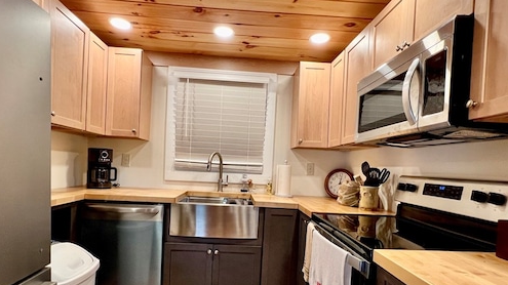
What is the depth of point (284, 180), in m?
2.754
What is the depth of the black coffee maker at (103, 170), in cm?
256.6
